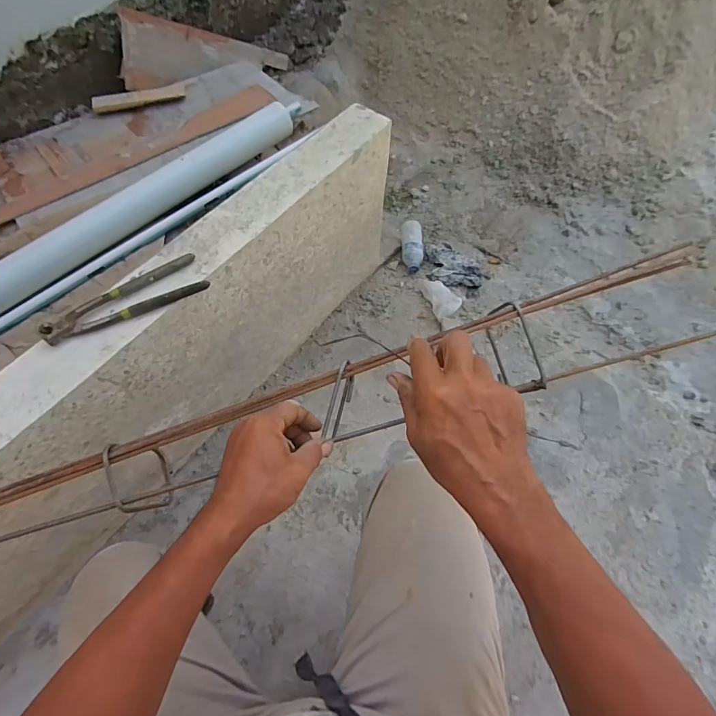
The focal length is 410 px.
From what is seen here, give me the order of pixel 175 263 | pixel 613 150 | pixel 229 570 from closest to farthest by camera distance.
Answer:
1. pixel 175 263
2. pixel 229 570
3. pixel 613 150

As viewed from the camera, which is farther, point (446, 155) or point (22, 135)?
point (446, 155)

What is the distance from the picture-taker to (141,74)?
3.545 ft

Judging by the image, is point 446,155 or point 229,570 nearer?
point 229,570

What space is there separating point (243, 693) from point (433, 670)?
0.243 meters

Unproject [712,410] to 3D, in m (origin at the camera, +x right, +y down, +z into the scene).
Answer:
(0.847, 0.121, 1.076)

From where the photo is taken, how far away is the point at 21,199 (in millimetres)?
889

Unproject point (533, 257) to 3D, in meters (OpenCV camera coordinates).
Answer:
(0.522, -0.311, 1.269)

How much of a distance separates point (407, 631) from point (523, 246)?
3.668 ft

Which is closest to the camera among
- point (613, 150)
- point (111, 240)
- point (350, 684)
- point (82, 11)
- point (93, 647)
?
point (93, 647)

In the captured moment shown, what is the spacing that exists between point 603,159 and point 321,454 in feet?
4.847

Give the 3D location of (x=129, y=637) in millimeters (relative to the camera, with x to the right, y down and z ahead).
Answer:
(-167, 201, 300)

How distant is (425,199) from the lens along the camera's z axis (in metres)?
1.314

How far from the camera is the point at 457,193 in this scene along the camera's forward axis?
133.2 cm

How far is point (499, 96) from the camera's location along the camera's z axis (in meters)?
1.343

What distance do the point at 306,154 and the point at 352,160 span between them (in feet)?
0.274

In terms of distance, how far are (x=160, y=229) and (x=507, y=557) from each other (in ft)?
2.965

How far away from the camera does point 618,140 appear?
4.494ft

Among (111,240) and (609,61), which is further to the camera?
(609,61)

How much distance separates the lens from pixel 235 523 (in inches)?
13.36

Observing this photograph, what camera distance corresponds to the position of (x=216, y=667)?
53.8 centimetres

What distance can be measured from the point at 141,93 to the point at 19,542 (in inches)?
44.42

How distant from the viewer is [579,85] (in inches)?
53.51
